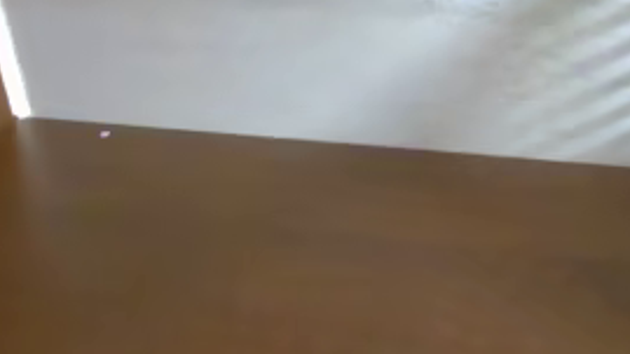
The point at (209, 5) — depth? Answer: ~67.2 cm.
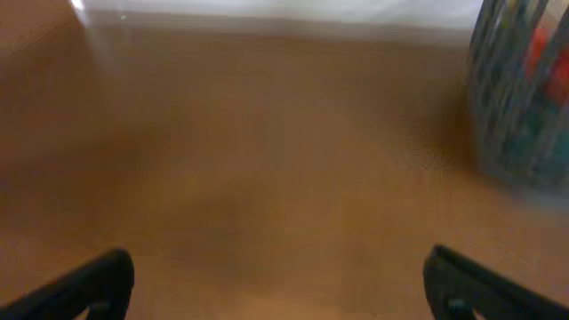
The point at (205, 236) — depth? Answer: ~24.5 cm.
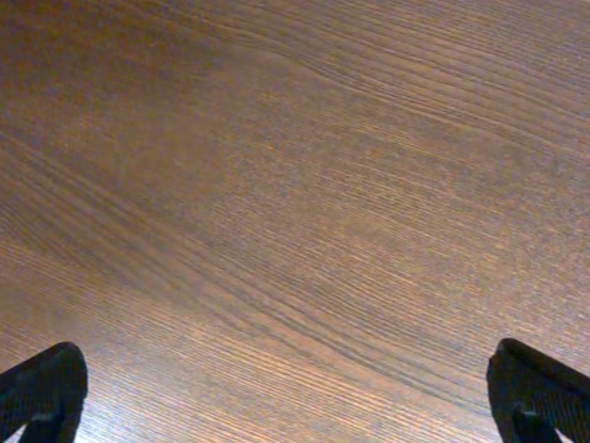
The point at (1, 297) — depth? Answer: ~26.8 cm.
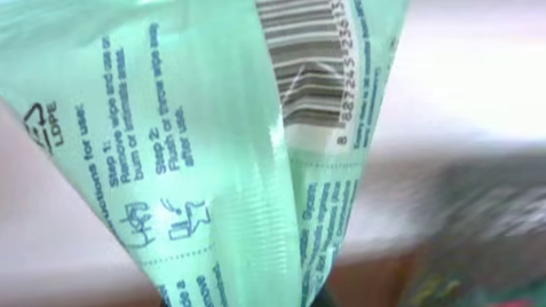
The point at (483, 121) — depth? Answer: ~40.7 cm.
